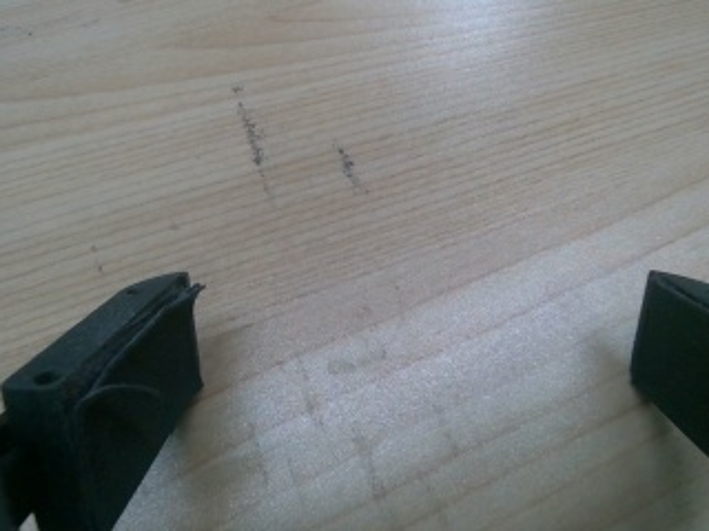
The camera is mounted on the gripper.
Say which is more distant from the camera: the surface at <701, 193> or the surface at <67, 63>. the surface at <67, 63>
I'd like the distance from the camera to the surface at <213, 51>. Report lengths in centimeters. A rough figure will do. 14cm
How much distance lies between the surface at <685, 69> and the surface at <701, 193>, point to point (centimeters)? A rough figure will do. 4cm
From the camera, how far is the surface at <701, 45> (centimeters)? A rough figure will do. 14cm
